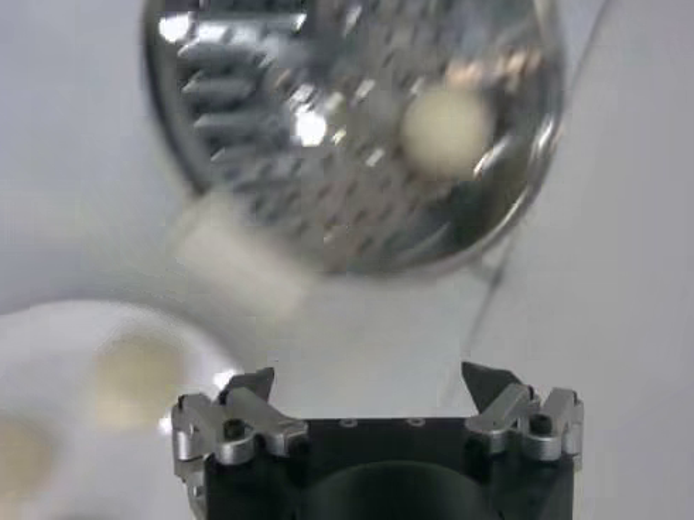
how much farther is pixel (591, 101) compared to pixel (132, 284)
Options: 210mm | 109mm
210mm
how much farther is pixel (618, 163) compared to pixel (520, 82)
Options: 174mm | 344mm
174mm
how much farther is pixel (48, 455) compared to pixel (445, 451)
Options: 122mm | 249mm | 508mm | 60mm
249mm
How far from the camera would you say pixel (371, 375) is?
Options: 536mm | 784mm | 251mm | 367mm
536mm
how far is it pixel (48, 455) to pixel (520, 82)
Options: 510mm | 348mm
510mm
